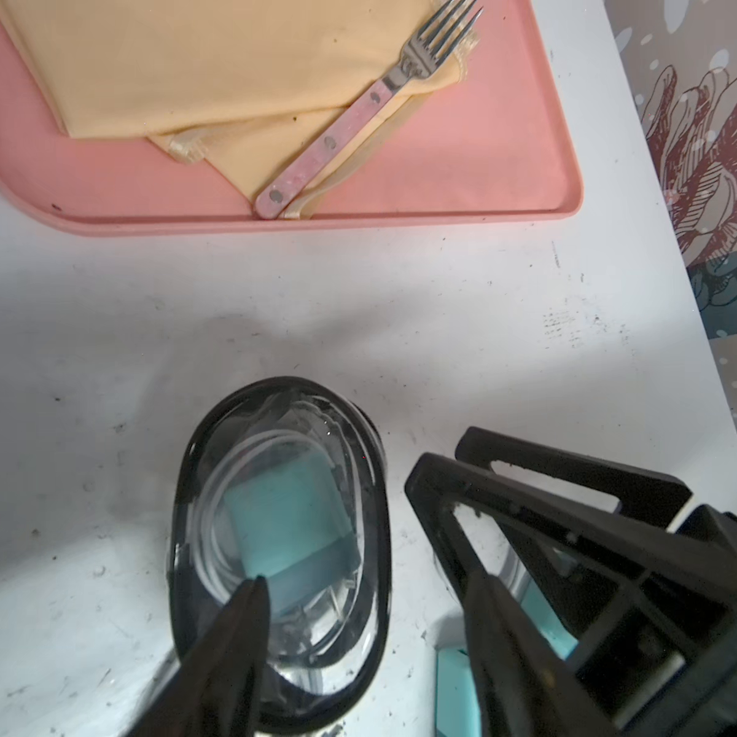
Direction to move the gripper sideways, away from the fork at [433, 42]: left.
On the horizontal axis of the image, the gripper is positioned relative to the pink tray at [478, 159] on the left.
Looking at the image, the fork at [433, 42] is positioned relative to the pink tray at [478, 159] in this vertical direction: up.
